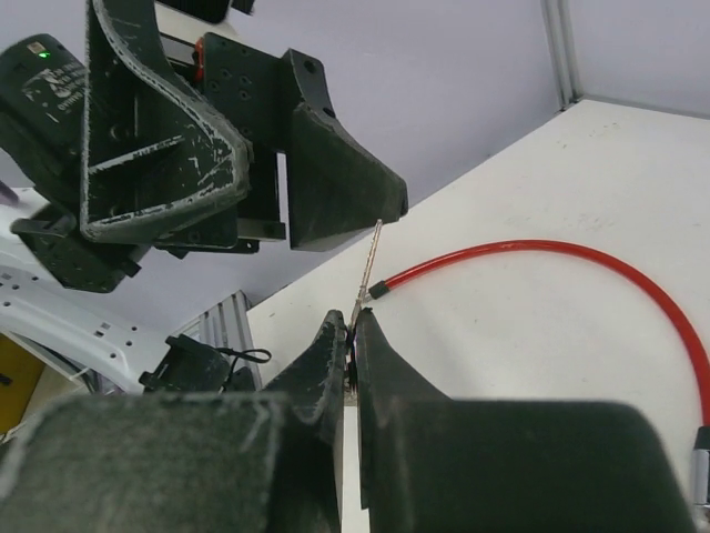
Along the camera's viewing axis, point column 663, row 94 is 64.9 centimeters out.
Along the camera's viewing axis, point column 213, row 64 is 19.5 centimeters out.
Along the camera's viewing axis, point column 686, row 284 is 41.6 centimeters out.
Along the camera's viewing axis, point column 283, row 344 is 62.2 centimeters out.
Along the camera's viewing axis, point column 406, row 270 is 62.5 centimeters out.
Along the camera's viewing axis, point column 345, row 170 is 16.7 centimeters out.
